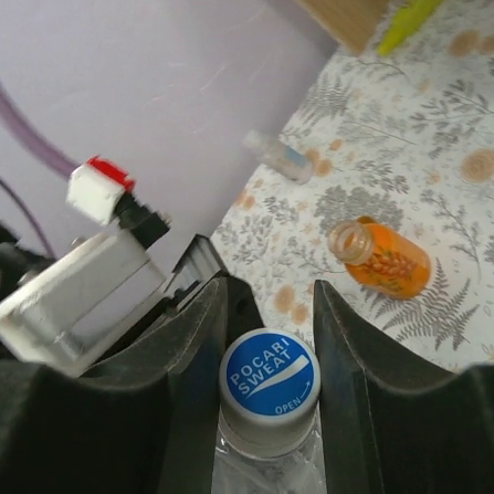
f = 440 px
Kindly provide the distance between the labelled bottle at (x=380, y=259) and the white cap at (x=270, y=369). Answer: 0.309 meters
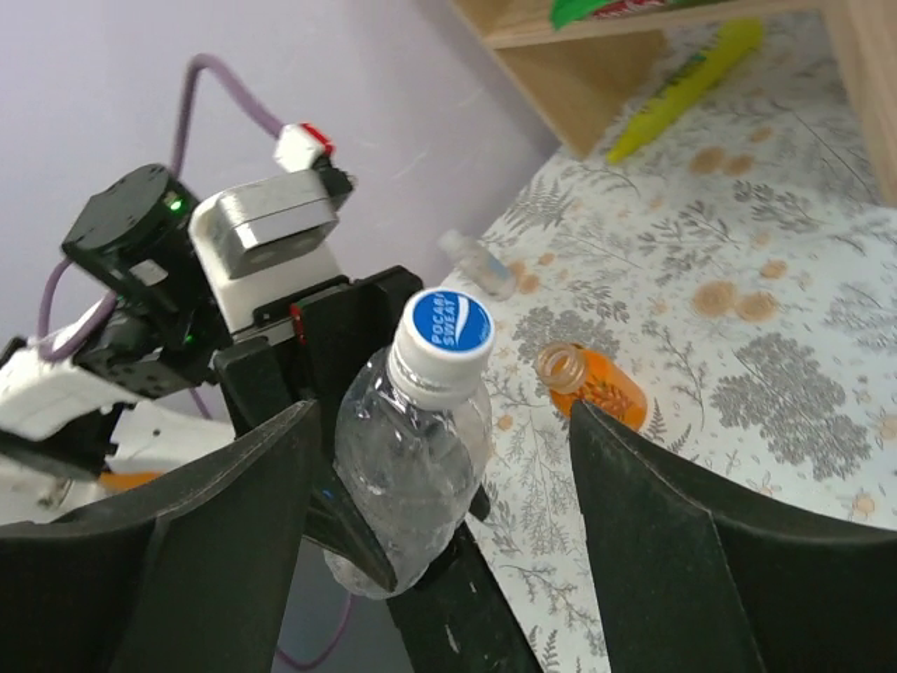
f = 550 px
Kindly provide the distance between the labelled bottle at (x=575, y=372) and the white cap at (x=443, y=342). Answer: 0.306 meters
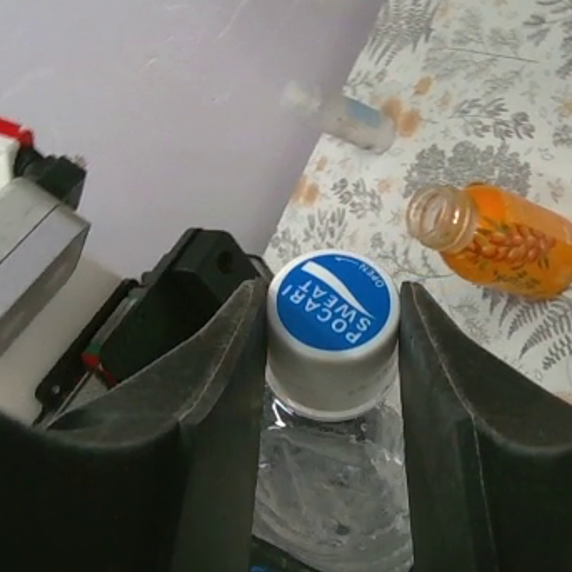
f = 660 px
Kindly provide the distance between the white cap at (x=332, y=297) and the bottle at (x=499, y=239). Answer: 0.287 meters
